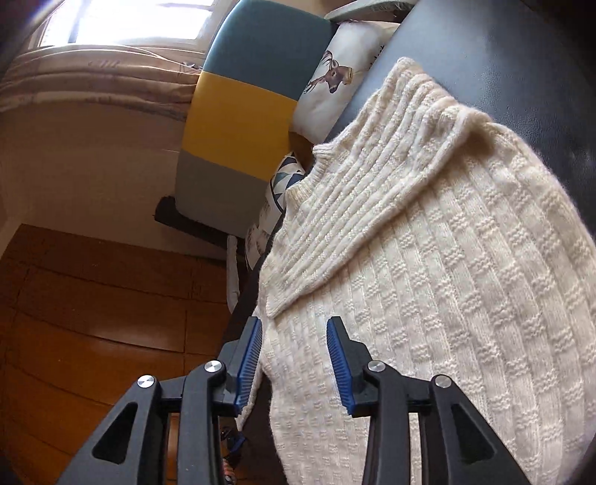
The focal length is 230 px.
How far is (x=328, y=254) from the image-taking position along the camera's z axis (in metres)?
0.27

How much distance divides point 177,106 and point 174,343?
130.3 cm

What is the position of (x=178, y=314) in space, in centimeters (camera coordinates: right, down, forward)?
(-73.8, 35.4, 132.1)

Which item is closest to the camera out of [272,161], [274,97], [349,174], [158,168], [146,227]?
[349,174]

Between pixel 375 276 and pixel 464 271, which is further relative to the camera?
pixel 375 276

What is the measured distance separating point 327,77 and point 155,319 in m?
1.51

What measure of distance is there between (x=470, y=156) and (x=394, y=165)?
81 mm

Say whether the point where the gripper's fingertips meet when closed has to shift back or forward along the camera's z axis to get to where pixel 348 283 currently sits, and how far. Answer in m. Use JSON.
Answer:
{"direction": "forward", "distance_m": 0.113}

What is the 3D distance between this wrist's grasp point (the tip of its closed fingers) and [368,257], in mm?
125

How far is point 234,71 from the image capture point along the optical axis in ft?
2.04

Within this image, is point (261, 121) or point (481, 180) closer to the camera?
point (481, 180)

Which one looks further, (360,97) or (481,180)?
(360,97)

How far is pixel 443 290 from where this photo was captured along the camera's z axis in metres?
0.14

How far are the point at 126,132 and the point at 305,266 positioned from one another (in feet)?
4.22

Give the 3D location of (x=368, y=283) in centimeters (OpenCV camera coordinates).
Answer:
(7.4, 2.3, 21.5)

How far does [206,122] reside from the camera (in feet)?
2.54

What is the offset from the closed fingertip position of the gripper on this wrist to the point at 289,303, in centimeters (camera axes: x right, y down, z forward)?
(-0.6, 2.8, 20.7)

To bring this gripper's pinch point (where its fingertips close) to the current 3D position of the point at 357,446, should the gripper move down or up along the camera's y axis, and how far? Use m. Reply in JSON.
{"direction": "down", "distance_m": 0.148}

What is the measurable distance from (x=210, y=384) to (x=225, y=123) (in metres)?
0.96

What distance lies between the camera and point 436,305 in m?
0.14

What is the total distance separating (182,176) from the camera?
3.217 ft

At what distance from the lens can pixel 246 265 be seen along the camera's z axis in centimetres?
110.5

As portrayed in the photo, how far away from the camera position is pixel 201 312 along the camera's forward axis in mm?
1404

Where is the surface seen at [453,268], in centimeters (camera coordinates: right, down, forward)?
(11.5, 0.6, 13.4)

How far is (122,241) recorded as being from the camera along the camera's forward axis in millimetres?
1400

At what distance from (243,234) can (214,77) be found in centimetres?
80.3

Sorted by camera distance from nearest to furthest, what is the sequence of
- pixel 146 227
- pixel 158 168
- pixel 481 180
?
pixel 481 180
pixel 158 168
pixel 146 227
